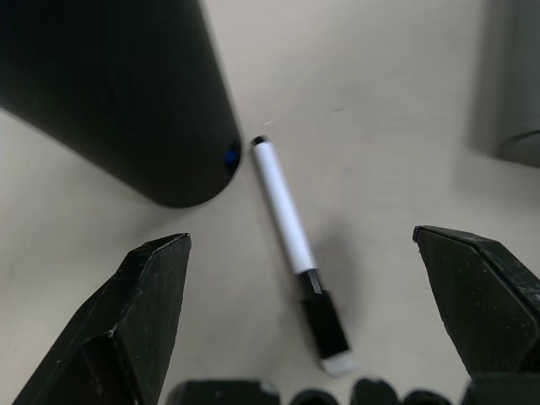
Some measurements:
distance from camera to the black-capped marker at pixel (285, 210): 14.4cm
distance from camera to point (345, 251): 13.5cm
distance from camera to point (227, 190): 16.0cm
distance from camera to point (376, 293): 12.7cm
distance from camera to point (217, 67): 12.4cm
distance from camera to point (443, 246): 8.7cm
